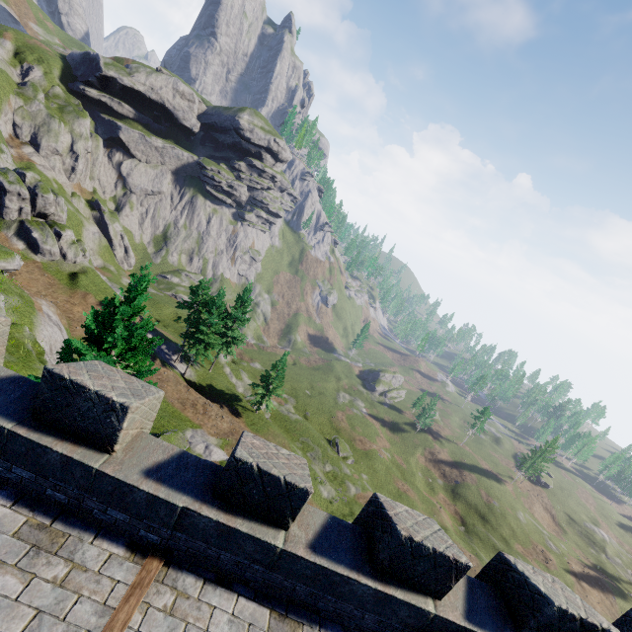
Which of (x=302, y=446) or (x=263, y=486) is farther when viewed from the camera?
(x=302, y=446)

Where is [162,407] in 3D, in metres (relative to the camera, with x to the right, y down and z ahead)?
(-16.32, 9.71, 33.59)

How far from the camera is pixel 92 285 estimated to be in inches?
1578

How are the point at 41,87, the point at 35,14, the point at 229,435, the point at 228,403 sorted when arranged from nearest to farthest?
1. the point at 229,435
2. the point at 228,403
3. the point at 41,87
4. the point at 35,14

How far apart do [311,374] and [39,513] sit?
70.9 m

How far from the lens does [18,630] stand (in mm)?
3635

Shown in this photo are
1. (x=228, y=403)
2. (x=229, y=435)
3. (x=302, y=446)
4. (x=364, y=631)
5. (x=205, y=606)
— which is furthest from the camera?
(x=302, y=446)

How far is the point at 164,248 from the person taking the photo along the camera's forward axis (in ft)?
240

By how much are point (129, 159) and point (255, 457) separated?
83.8 m

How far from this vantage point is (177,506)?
183 inches

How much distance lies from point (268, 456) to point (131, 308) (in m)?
10.3

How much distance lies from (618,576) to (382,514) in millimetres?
94181

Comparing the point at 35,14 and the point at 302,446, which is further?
the point at 35,14

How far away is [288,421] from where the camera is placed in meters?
51.0

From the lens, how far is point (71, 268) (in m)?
40.2

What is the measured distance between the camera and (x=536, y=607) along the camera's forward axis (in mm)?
5277

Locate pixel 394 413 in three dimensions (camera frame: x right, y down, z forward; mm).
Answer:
(19130, 23702, 77000)

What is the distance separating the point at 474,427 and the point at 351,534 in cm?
8315

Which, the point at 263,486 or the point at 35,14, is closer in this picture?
the point at 263,486

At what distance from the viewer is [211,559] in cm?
494

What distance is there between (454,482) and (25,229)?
3265 inches

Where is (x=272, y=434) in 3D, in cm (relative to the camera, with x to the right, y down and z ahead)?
(-590, 1585, 4244)

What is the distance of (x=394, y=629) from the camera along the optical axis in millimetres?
5164
